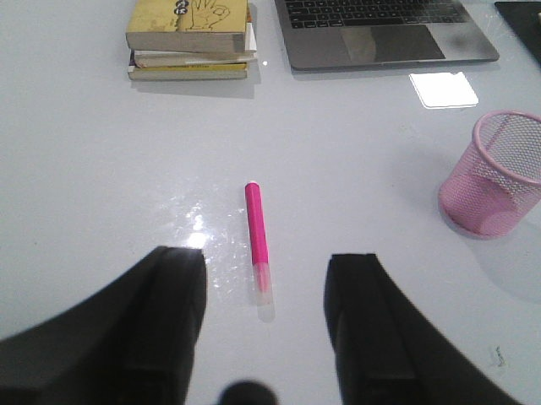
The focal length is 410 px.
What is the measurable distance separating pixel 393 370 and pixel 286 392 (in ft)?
0.954

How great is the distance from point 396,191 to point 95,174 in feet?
1.076

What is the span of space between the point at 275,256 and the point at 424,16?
478 mm

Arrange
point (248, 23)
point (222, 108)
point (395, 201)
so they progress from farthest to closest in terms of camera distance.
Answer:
point (248, 23) > point (222, 108) > point (395, 201)

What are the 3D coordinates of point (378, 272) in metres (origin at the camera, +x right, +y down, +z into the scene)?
(0.026, 0.021, 0.100)

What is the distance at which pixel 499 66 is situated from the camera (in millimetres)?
599

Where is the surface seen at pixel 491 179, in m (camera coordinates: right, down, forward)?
(0.193, -0.004, 0.366)

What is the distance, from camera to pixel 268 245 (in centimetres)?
40.9

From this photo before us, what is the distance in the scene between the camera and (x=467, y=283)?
1.292ft

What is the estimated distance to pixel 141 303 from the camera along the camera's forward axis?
0.294 feet

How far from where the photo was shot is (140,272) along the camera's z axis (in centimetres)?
9.7

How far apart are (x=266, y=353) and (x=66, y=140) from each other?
1.073ft

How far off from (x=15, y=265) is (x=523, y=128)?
0.491m

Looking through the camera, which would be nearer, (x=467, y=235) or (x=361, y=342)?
(x=361, y=342)

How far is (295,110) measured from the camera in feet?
1.728

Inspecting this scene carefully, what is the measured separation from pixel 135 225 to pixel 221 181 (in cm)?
9.9

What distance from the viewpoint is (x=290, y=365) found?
1.121 ft

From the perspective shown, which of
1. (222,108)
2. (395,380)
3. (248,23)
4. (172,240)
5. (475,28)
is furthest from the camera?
(475,28)

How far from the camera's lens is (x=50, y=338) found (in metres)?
0.070

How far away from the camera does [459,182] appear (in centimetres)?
41.0

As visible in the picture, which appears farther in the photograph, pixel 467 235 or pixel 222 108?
pixel 222 108

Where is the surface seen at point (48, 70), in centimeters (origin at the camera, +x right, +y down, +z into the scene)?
(-29.3, -14.9, 55.1)
